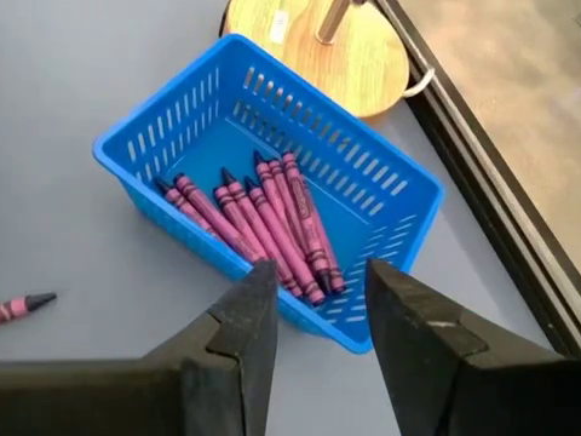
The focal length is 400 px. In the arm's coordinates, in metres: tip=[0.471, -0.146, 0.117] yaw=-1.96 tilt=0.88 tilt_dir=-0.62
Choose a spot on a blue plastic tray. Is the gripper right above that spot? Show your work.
Blue plastic tray: pixel (381, 182)
Where the gripper would land: (240, 351)
Error right in the image: about 0.075 m
Error up in the image: about 0.097 m
Image right, in the arm's axes = (cos(yaw), sin(yaw)) = (cos(-1.96), sin(-1.96)) = (-0.379, -0.925)
Image up, in the arm's axes = (-sin(yaw), cos(yaw)) = (0.925, -0.379)
Move = error right * image right + error up * image up = 0.075 * (-0.379, -0.925) + 0.097 * (0.925, -0.379) = (0.061, -0.106) m
Goal = tip + move = (0.471, -0.146) + (0.061, -0.106) = (0.532, -0.252) m
Distance to move = sqrt(0.061^2 + (-0.106)^2) = 0.122 m
Lined up (within 0.02 m)? 0.122 >= 0.02, so no
